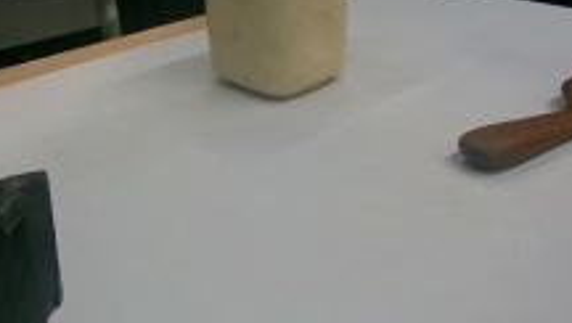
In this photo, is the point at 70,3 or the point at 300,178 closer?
the point at 300,178

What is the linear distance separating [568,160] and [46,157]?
0.995ft

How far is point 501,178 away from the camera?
0.31 m

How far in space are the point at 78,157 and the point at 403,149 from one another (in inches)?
7.56

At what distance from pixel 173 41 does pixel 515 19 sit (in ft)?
1.11

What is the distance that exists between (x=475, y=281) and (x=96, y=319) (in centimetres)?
15.5

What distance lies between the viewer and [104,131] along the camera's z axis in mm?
370

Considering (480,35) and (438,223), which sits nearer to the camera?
(438,223)

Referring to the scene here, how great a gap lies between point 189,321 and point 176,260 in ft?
0.13

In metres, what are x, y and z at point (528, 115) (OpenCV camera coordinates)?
(0.163, -0.031, 0.387)

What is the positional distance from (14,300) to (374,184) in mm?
247

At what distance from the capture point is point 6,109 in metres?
0.40

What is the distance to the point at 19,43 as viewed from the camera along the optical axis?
1.75 metres

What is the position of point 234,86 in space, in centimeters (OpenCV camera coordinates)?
(-3.9, -5.7, 43.4)

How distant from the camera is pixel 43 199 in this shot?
0.09 metres

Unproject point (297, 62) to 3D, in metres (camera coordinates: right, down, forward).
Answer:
(0.008, -0.068, 0.394)

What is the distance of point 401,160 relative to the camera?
1.090 feet

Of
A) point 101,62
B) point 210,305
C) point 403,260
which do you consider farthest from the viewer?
point 101,62

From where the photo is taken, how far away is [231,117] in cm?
38.4

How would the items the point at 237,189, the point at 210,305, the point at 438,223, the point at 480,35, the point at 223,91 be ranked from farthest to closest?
the point at 480,35 → the point at 223,91 → the point at 237,189 → the point at 438,223 → the point at 210,305

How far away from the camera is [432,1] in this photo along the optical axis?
644 mm

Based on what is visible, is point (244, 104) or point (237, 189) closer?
point (237, 189)

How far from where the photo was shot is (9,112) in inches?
15.58
